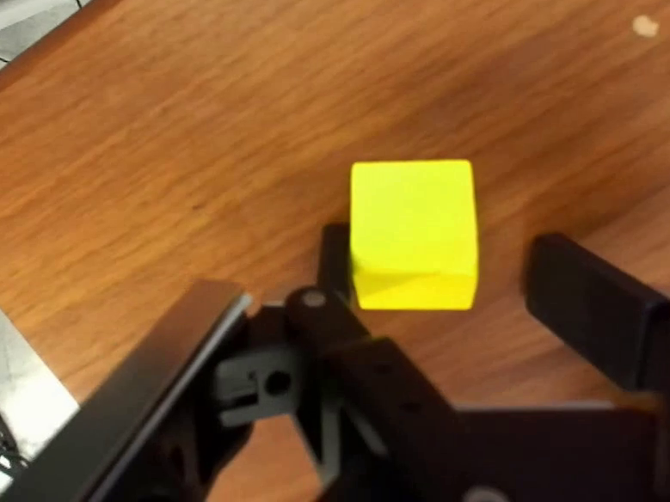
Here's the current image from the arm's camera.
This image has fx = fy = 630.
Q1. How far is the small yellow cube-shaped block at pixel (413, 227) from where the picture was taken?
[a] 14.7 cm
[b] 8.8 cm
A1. a

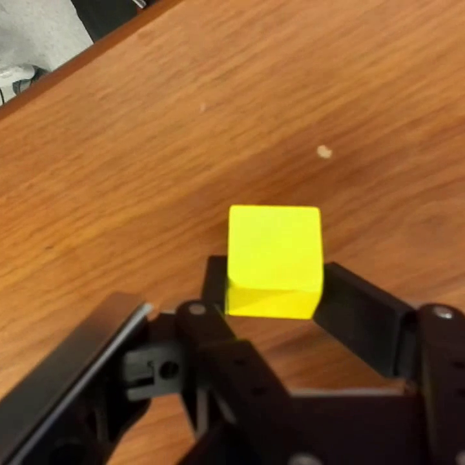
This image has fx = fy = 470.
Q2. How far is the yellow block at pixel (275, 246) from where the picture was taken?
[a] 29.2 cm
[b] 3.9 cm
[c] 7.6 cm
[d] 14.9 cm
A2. d

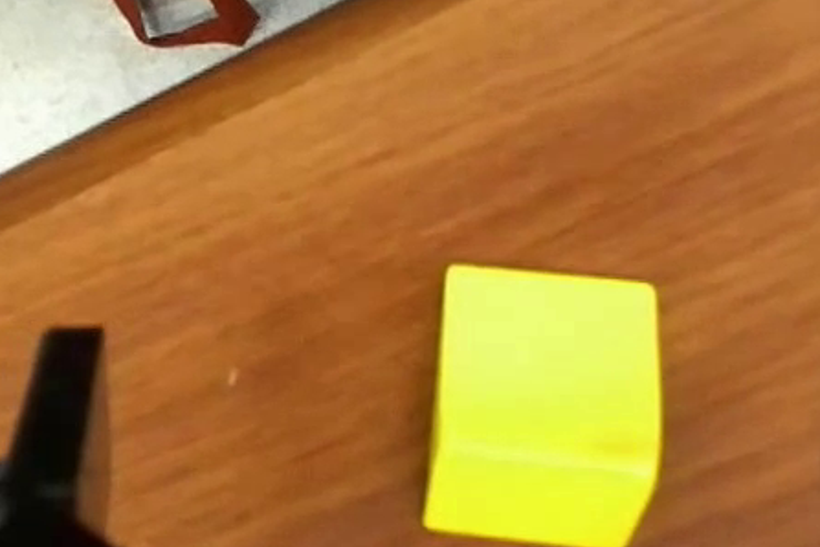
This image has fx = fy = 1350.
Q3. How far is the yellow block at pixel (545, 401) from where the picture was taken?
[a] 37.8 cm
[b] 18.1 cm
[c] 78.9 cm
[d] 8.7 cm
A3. b

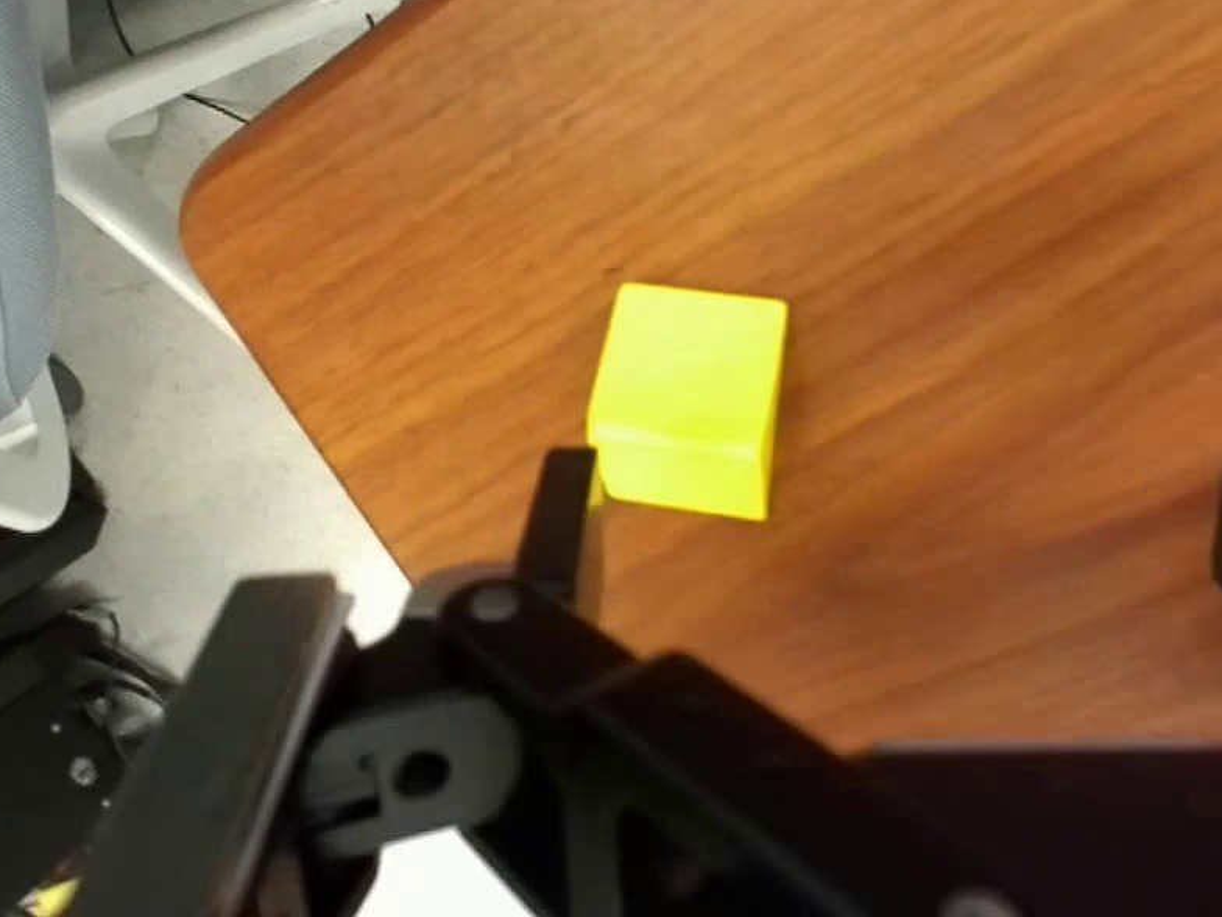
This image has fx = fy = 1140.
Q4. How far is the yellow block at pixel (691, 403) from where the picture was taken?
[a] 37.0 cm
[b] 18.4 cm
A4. b

